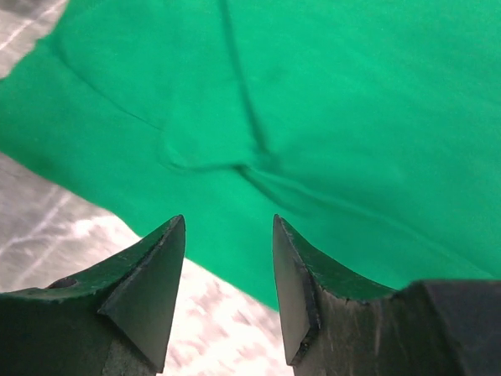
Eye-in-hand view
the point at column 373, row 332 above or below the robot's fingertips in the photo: Below
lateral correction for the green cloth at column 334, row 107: Right
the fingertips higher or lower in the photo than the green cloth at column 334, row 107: Lower
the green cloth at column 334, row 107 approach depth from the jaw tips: 11.8cm
